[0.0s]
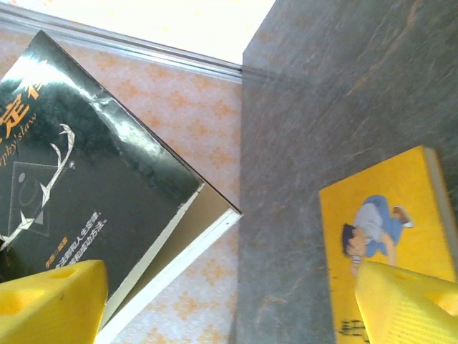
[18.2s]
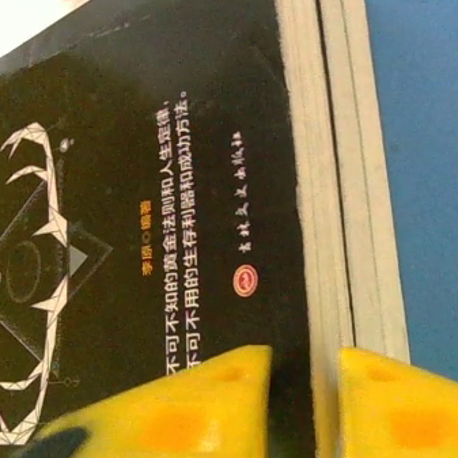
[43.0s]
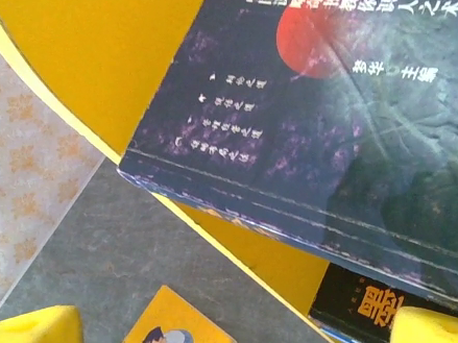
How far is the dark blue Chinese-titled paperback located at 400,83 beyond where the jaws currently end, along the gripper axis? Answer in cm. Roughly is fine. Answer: 3cm
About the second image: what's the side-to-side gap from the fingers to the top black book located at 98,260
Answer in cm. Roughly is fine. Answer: left 5cm
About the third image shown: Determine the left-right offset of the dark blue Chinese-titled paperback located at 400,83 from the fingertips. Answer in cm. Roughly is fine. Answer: right 4cm
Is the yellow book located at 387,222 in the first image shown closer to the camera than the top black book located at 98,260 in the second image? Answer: no
